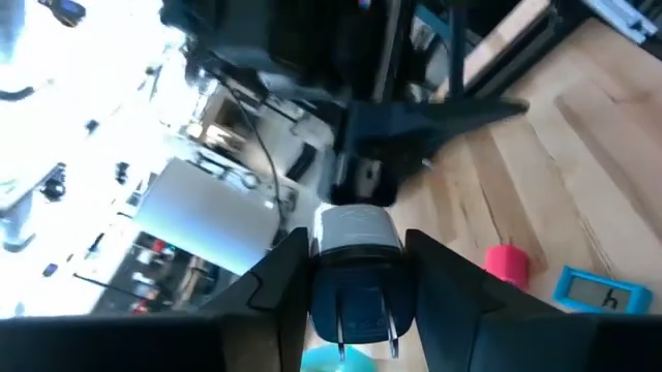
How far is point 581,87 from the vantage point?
0.402m

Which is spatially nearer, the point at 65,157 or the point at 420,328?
the point at 420,328

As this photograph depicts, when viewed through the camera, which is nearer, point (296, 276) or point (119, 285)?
point (296, 276)

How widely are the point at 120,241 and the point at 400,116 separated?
14.868ft

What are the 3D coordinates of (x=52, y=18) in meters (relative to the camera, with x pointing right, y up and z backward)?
(-2.844, 1.725, -3.359)

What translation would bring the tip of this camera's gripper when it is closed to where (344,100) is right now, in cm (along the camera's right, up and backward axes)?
(-0.3, 6.9, -8.0)

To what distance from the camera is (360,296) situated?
87 mm

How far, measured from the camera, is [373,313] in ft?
0.290

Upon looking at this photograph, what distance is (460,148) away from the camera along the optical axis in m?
0.553

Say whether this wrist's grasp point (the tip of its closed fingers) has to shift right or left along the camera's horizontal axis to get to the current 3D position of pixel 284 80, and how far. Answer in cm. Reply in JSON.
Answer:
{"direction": "left", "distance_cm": 3.8}

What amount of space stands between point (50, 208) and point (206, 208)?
413.0 centimetres

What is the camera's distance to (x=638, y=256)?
0.916 feet

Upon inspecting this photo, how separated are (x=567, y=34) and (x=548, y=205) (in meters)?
0.259

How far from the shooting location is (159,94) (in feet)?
12.888

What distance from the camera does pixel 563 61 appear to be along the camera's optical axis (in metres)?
0.445

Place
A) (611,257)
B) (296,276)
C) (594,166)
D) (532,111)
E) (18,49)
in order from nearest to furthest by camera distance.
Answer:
1. (296,276)
2. (611,257)
3. (594,166)
4. (532,111)
5. (18,49)

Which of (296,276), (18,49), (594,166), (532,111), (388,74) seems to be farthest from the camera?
(18,49)

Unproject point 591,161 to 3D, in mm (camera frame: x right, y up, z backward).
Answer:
(274, 28, -352)

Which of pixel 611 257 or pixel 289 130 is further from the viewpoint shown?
pixel 289 130

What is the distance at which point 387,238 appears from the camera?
0.094m

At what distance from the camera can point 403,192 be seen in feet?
2.110

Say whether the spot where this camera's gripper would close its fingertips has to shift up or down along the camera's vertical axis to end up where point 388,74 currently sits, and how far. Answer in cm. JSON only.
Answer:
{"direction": "up", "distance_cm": 8.2}

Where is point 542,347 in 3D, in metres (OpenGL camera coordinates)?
(0.027, -0.021, -0.043)

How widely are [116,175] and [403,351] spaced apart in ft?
13.901

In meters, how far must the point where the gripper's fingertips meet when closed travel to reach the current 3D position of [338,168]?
0.080

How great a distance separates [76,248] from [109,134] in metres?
1.329

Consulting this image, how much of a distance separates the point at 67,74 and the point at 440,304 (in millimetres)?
4623
